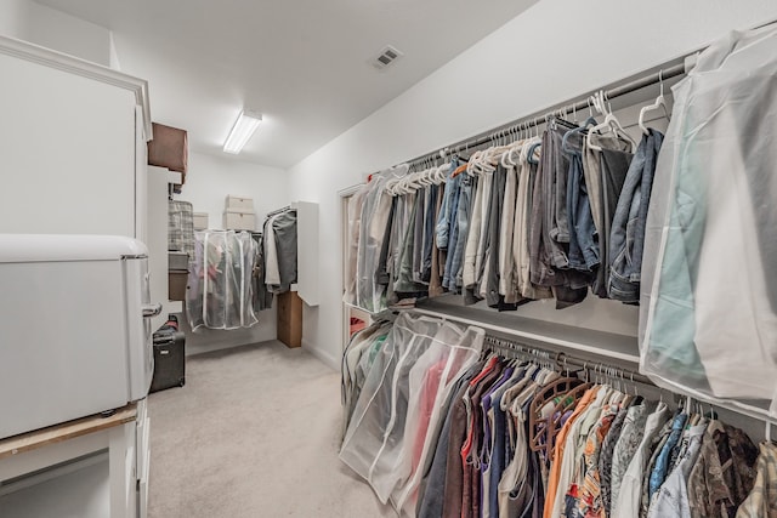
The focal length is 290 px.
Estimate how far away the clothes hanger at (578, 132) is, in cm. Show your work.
Edges: (590, 115), (564, 153)
Actual size ≈ 16.3 cm
Size in the image = √((590 - 564)² + (153 - 115)²) = 46 px
Distance from the camera = focal length × actual size / size in the image = 290 × 16.3 / 46 = 102.8 cm
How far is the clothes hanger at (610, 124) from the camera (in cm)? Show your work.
Edges: (602, 90), (602, 151)
Actual size ≈ 21.1 cm
Size in the image = 151 - 90 = 61 px
Distance from the camera = focal length × actual size / size in the image = 290 × 21.1 / 61 = 100.3 cm
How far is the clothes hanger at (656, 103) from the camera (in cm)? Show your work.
Edges: (664, 79), (639, 128)
Actual size ≈ 16.8 cm
Size in the image = √((664 - 639)² + (128 - 79)²) = 55 px
Distance from the camera = focal length × actual size / size in the image = 290 × 16.8 / 55 = 88.6 cm
